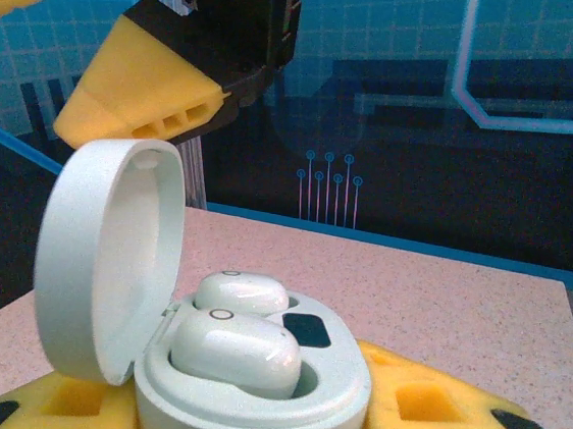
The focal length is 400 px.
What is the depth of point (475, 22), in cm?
53.7
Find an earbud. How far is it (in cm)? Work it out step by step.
Position in the image: (241, 350)
Endpoints: (176, 331), (300, 369)
Size in pixels = sqrt((300 - 176)^2 + (369 - 331)^2) = 130 px
True size: about 2.3 cm
Distance = focal length * true size / size in pixels = 400 * 2.3 / 130 = 7.1 cm
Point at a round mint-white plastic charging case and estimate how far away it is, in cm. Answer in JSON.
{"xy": [109, 317], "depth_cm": 7.5}
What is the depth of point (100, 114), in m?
0.147
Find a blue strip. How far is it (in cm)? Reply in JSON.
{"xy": [413, 246], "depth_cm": 69.4}
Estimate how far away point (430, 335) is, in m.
0.478
